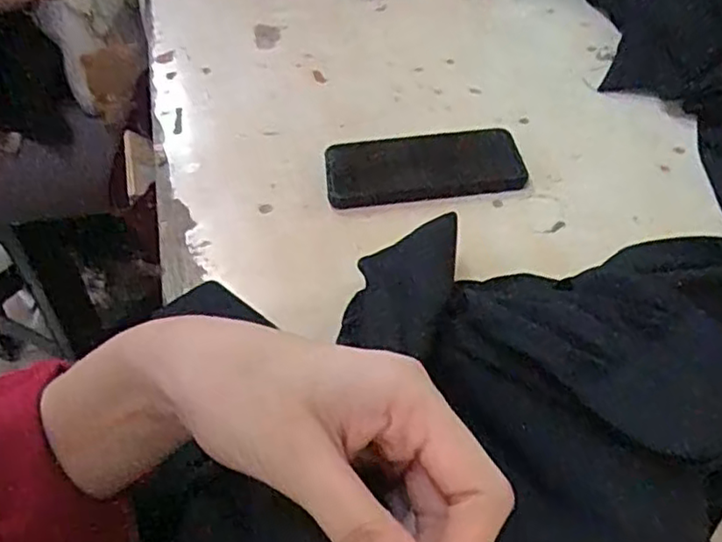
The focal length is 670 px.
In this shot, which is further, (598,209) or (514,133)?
(514,133)

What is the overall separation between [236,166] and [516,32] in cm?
37.0

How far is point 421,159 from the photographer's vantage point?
57.9cm

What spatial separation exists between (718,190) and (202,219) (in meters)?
0.426

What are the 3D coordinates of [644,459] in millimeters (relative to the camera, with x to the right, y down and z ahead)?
(119, 79, 280)

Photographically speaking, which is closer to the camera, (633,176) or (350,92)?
(633,176)

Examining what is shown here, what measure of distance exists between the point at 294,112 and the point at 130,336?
1.486 feet

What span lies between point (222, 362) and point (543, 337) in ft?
0.526

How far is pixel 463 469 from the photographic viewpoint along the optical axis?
19.3 centimetres

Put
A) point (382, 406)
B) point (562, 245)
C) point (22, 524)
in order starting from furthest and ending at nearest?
1. point (562, 245)
2. point (22, 524)
3. point (382, 406)

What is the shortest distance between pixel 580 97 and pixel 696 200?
0.531 ft

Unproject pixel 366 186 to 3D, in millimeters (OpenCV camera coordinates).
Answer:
(5, -72, 565)

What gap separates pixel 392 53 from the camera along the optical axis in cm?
72.6

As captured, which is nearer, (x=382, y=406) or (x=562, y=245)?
(x=382, y=406)

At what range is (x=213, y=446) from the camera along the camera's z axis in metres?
0.213

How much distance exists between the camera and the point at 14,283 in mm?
1355

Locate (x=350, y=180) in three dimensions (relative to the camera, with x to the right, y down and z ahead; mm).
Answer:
(-9, -77, 567)

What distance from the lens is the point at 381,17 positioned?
796 millimetres

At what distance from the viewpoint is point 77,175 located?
3.116 ft

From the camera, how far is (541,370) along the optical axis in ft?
0.972

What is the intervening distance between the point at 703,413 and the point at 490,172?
303mm

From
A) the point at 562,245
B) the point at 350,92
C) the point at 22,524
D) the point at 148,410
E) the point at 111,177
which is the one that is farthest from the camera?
the point at 111,177

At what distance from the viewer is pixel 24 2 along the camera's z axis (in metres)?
0.833
